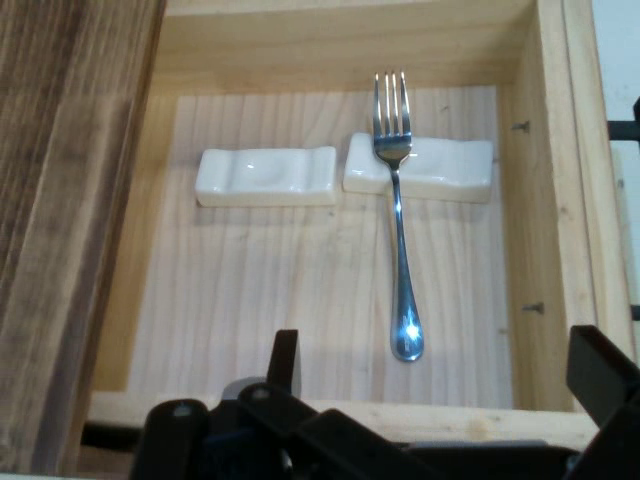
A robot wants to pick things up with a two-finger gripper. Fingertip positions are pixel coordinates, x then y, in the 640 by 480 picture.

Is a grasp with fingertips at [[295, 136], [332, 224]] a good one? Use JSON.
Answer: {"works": true}

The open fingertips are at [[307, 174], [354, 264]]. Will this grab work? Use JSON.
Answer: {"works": false, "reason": "finger_hits_object"}

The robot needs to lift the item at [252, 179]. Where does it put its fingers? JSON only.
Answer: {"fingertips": [[265, 218], [272, 144]]}

